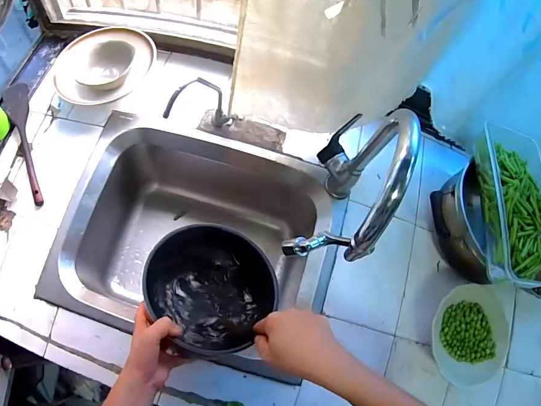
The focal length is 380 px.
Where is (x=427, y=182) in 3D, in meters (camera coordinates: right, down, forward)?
(0.343, -0.054, 0.777)

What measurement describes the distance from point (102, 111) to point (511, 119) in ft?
2.656

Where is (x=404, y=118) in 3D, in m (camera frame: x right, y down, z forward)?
(0.152, -0.100, 0.403)

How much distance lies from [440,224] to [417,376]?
0.290m

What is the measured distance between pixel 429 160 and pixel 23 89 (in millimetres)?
930

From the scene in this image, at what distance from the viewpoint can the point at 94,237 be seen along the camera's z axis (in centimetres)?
70.3

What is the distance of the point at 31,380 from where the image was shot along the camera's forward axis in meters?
0.814

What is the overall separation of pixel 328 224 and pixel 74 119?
0.564m

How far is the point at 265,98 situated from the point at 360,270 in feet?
1.149

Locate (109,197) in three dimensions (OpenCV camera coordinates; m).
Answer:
(-0.321, -0.019, 0.707)

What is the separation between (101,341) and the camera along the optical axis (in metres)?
0.561

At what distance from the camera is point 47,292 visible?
575mm

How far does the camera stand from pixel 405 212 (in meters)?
0.739

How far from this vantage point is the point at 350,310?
25.46 inches

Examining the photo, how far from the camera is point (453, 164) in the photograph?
2.656 ft

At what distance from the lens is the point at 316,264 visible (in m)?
0.667

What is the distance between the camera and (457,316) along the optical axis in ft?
2.042
